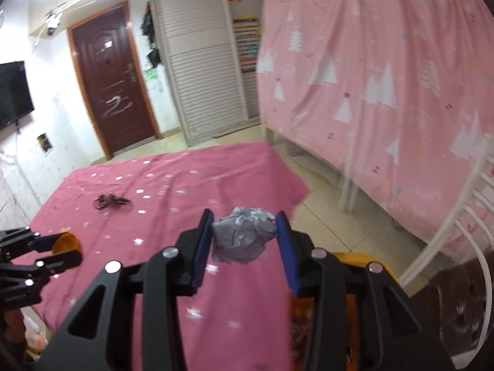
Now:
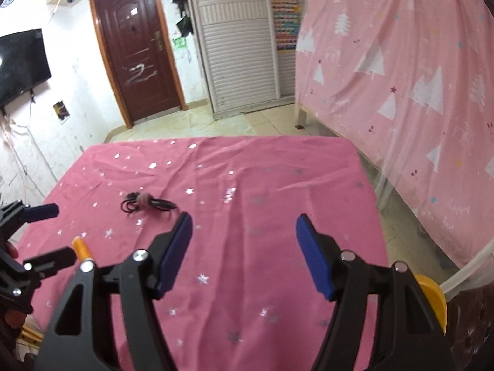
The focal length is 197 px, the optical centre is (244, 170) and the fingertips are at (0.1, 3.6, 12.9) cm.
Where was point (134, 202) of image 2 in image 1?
[103, 201]
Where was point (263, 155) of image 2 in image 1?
[192, 162]
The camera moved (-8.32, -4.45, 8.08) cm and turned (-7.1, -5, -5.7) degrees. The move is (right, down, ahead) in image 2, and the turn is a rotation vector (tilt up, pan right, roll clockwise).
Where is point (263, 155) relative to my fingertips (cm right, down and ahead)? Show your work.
In image 1: (192, 162)
Lens distortion: small
Without the rotation = (192, 162) rotated by (7.1, 5, 5.7) degrees = (212, 133)
Parallax in x = 212 - 263 = -51 px
Pixels from centre = 212 - 244 = -32 px
Depth = (focal length × move right - pixels from centre × move ahead) / parallax = (197 × (-8.32) - (-32) × 8.08) / (-51) = (-1639.04 - (-258.56)) / (-51) = -1380.48 / (-51) = 27.1 cm
Right of the camera = (x - centre x) × depth / focal length = (263 - 244) × 27.1 / 197 = 2.6 cm
Down from the camera = (y - centre y) × depth / focal length = (155 - 170) × 27.1 / 197 = -2.1 cm
From the fingertips = (right, down, depth) - fingertips = (2.6, -2.1, 27.1) - (0.1, 3.6, 12.9) = (2.5, -5.7, 14.2) cm
Would closing now pinch that exact spot? no
